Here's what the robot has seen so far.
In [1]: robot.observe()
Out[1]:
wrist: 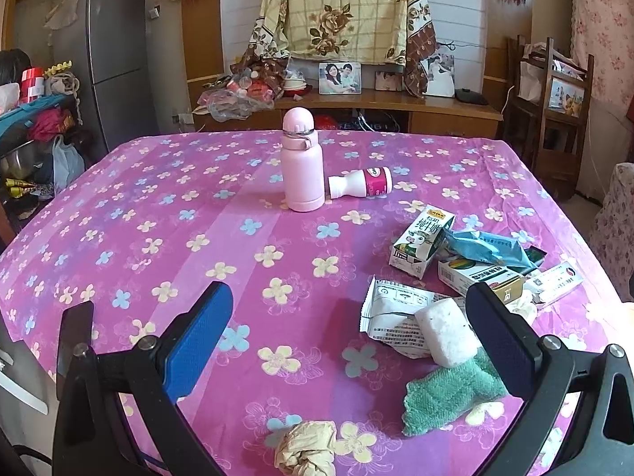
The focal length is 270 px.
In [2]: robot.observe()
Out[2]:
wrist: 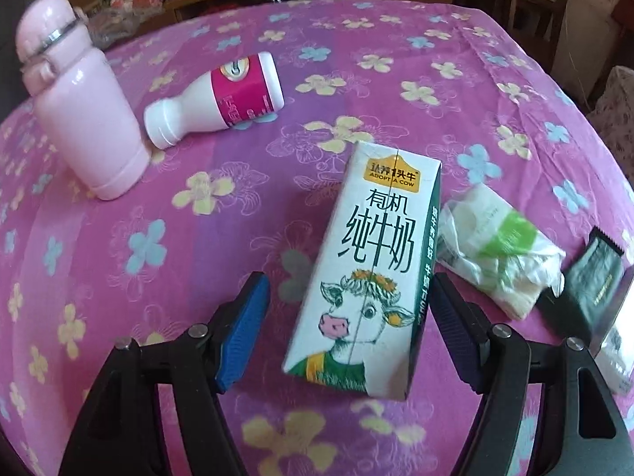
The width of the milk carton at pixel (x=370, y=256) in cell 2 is 1.8 in.
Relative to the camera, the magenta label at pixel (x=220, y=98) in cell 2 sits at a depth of 6.5 in.
